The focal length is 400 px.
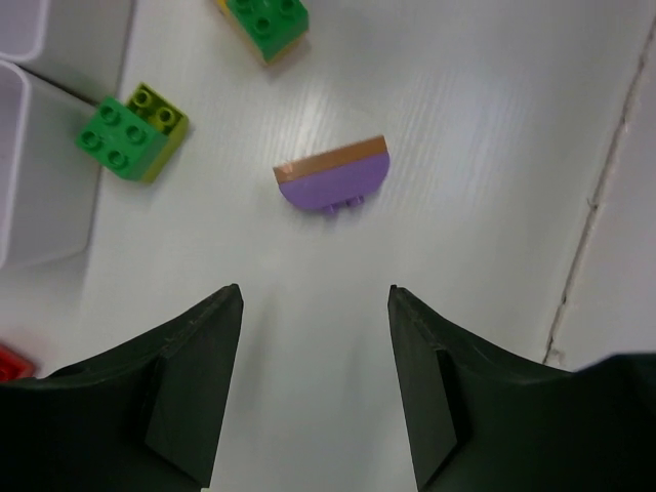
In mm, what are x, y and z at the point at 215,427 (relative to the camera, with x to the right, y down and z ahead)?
(-35, 54, 120)

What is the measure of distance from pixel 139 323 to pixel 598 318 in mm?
297

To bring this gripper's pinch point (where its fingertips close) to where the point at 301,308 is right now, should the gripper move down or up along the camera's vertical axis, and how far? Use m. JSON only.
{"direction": "down", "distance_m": 0.021}

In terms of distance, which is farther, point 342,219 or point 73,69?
point 342,219

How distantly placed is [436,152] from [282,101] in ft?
0.329

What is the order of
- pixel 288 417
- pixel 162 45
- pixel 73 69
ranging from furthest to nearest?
pixel 288 417 → pixel 162 45 → pixel 73 69

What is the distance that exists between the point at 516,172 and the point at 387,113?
3.54 inches

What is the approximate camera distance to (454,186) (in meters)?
0.254

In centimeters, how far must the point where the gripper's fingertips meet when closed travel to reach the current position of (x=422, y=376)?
6.0

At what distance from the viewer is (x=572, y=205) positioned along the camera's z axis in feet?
0.844

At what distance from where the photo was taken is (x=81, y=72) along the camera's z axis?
0.675 feet

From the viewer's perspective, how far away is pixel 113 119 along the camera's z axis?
0.669 feet

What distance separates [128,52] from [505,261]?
10.52 inches

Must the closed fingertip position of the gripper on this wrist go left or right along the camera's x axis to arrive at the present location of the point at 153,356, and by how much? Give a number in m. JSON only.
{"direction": "left", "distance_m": 0.031}

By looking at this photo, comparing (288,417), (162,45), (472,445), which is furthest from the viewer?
(288,417)

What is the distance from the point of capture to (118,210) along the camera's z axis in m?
0.247

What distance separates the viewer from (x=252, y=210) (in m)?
0.250

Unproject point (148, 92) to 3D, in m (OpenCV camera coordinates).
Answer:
(-0.105, -0.087, 0.227)

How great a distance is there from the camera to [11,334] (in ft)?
0.823

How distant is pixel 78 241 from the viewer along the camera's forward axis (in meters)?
0.243

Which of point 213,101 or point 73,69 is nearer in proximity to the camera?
point 73,69

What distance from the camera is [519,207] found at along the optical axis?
256 mm

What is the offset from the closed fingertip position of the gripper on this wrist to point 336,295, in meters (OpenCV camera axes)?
(0.010, 0.013, 0.108)

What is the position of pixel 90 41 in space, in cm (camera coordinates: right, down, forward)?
(-12.5, -10.6, 20.6)

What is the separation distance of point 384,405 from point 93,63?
26.6 cm

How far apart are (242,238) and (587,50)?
0.246 metres

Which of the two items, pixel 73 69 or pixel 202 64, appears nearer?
pixel 73 69
